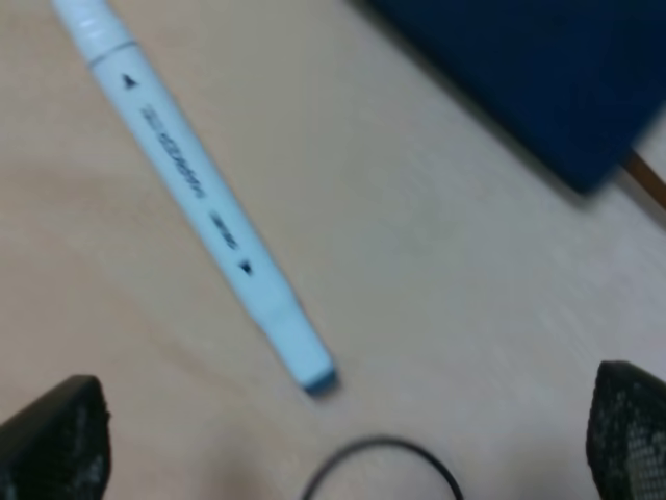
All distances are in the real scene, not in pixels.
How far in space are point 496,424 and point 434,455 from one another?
24 mm

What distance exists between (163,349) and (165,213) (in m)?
0.042

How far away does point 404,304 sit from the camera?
207 mm

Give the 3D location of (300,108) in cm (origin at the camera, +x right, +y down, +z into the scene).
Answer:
(-1.1, -4.4, 19.7)

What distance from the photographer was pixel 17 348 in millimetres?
189

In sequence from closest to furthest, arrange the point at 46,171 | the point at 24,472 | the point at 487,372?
the point at 24,472 → the point at 46,171 → the point at 487,372

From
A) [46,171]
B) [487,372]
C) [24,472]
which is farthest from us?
[487,372]

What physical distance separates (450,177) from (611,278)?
0.066 metres

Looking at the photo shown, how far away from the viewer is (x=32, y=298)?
0.620 feet

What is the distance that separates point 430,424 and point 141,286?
0.338ft

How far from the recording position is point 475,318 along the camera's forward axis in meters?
0.210

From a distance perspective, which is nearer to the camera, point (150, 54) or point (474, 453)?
point (150, 54)

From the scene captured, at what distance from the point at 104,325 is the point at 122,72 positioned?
0.074 m

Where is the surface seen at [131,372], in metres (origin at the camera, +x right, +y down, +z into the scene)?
(-0.062, 0.037, 0.195)

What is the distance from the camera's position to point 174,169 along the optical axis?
17.8 centimetres

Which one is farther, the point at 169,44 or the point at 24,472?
the point at 169,44

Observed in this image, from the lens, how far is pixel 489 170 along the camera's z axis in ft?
0.682

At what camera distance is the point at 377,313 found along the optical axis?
205 mm

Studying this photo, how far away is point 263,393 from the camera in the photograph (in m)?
0.201

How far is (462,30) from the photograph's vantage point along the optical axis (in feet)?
0.638

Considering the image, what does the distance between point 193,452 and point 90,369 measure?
4.1 cm

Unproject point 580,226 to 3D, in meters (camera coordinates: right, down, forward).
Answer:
(0.082, -0.008, 0.214)

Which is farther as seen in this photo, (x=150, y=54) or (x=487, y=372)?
(x=487, y=372)
